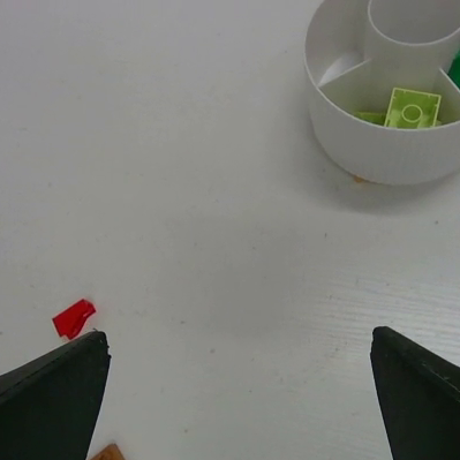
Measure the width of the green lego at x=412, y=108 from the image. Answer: Around 3.2 cm.
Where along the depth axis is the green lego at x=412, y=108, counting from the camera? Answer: Around 30.2 cm.
